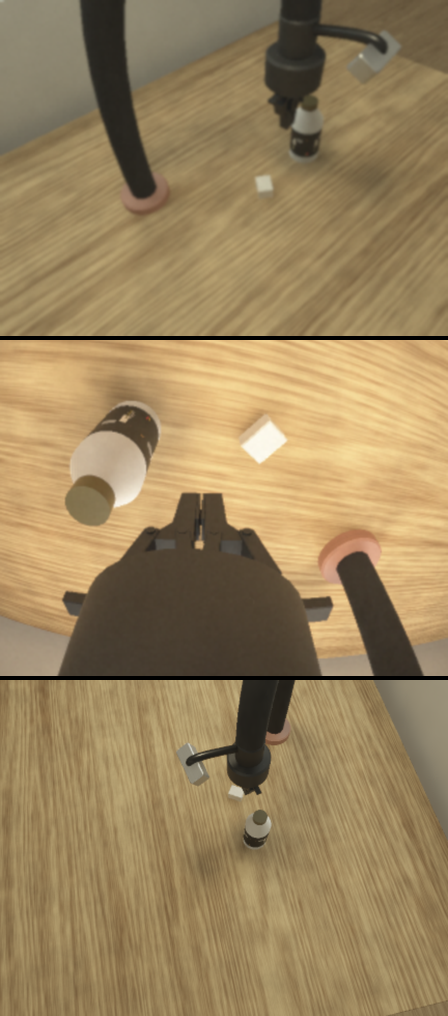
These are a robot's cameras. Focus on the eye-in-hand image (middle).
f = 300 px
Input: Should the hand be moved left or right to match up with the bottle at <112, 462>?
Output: left
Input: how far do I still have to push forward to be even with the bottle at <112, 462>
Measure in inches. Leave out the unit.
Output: 0.8
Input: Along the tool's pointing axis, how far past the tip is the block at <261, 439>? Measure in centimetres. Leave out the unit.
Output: 10.3
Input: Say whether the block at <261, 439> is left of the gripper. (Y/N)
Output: N.
